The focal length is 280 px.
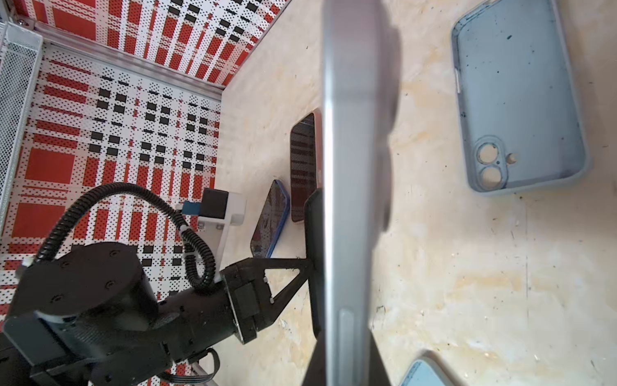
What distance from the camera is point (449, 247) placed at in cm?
21.8

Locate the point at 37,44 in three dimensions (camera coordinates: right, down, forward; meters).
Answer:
(-0.559, -0.292, 0.647)

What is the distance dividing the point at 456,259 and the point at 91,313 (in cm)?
25.8

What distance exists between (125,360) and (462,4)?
1.315 feet

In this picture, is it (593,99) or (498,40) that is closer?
(593,99)

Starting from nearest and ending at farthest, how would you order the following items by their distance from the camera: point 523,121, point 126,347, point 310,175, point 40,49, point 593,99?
point 593,99, point 523,121, point 126,347, point 310,175, point 40,49

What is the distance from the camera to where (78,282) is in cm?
20.4

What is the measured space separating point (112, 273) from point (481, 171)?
0.918 ft

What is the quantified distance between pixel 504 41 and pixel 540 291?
0.174 m

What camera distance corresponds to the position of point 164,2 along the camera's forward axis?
63.6cm

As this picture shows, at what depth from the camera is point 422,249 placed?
0.785 ft

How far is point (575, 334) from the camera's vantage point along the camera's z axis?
5.79 inches

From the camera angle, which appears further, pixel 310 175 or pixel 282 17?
pixel 282 17

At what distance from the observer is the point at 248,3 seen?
0.631 metres

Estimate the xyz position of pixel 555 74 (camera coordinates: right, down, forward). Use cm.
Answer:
(16.8, -7.5, 16.8)

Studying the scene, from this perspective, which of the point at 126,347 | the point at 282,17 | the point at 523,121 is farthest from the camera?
the point at 282,17

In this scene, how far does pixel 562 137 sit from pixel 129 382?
0.364 m

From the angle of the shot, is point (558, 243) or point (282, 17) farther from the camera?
point (282, 17)

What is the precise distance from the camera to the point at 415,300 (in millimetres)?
240

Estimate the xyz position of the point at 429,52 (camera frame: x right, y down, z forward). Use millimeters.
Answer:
(119, -129, 257)

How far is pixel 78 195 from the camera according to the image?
2.330 feet

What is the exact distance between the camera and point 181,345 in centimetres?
25.5

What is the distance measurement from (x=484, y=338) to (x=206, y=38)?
811mm
